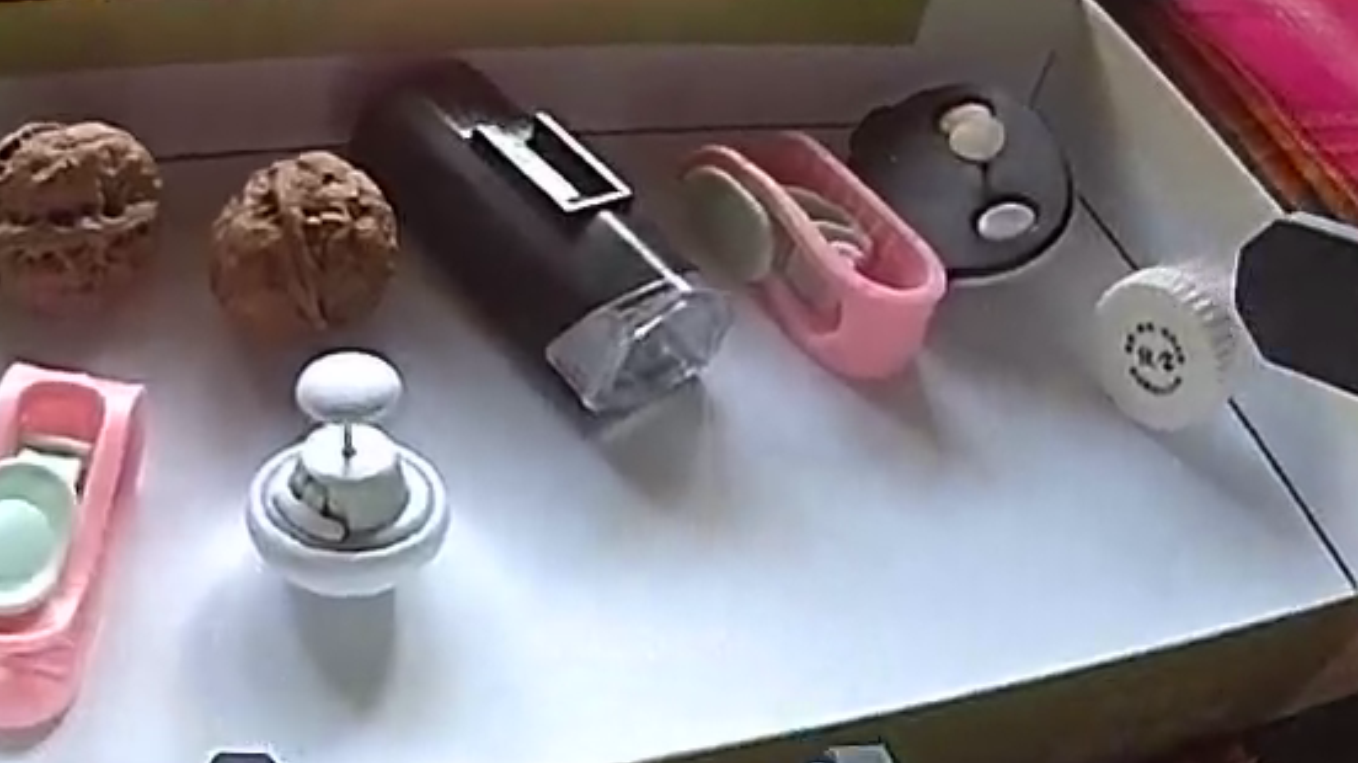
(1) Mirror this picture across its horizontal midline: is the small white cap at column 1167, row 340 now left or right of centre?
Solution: Right.
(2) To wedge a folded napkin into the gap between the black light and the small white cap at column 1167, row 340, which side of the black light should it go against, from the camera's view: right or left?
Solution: Right.
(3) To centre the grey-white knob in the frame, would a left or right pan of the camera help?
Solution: Left.
